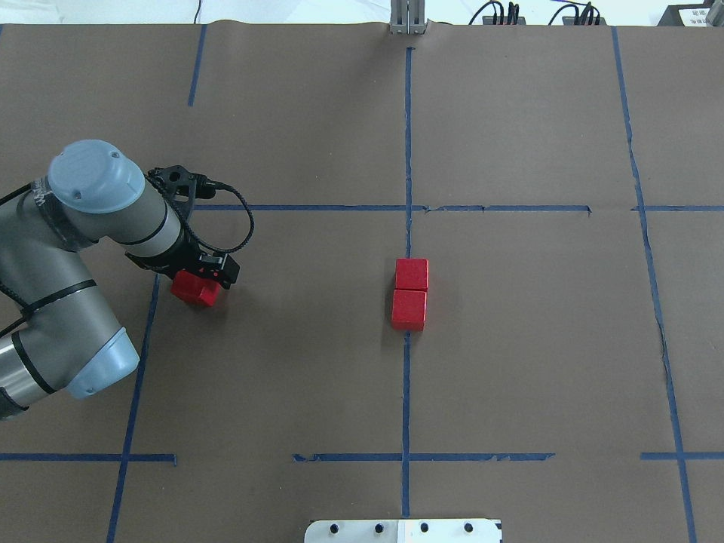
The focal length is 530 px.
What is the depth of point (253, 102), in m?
0.972
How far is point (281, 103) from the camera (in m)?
0.973
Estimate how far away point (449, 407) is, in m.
0.783
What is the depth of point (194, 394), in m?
0.787
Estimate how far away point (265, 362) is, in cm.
80.2
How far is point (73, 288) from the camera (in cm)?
54.9
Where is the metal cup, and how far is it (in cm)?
(722, 13), 107.6 cm
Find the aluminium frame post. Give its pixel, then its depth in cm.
(406, 16), 99.2 cm
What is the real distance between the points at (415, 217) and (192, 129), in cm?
43.5
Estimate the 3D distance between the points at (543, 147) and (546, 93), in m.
0.120
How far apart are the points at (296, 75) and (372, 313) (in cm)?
48.6
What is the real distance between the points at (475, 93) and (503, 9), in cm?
29.0
